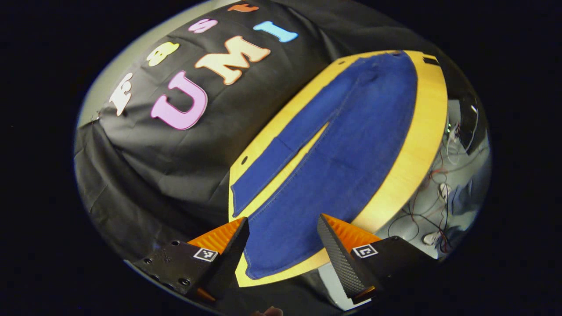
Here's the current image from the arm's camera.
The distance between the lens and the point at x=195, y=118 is 23.3 inches.
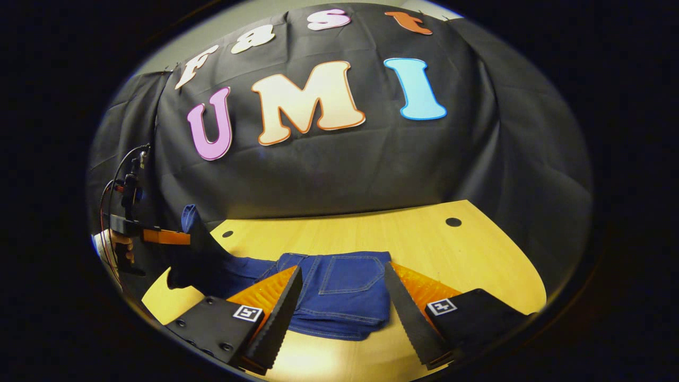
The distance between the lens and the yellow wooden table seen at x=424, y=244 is 15.9 inches.
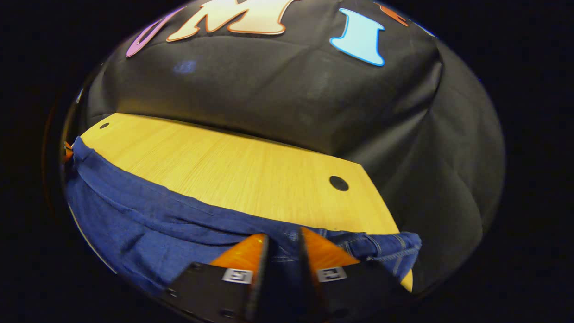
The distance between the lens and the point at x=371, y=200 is 13.1 inches.
